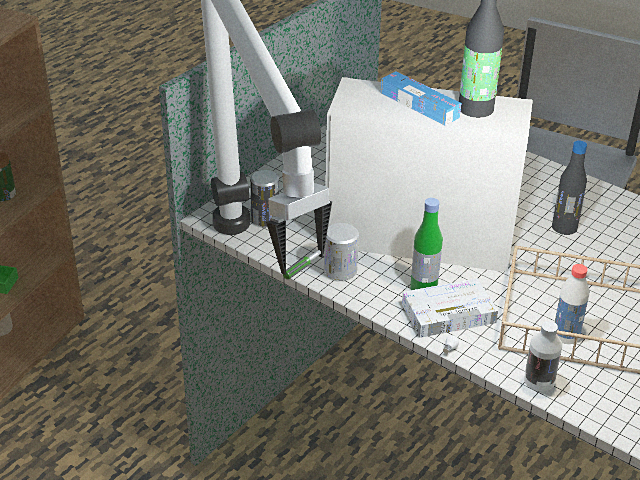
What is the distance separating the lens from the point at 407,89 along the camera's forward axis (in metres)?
2.299

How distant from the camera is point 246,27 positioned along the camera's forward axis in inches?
82.18

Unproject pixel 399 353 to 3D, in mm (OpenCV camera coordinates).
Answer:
(252, 360, 3460)

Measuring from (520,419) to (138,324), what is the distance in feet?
4.114

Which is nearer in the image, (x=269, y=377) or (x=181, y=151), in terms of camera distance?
(x=181, y=151)

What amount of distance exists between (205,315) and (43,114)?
790 mm

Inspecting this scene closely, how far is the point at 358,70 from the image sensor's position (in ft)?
9.670

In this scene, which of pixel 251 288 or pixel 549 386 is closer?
pixel 549 386

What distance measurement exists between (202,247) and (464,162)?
0.739 metres

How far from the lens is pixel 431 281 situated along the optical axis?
2.333 m

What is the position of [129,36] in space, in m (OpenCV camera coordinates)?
(-0.901, -0.962, 5.154)

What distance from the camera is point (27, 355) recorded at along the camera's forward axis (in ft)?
11.173

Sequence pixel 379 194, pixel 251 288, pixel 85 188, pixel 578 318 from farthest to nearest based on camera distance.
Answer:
1. pixel 85 188
2. pixel 251 288
3. pixel 379 194
4. pixel 578 318

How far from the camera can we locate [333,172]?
7.763 ft

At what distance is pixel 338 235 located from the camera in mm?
2345

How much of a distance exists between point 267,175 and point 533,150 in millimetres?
1352

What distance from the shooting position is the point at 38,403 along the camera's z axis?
3264mm
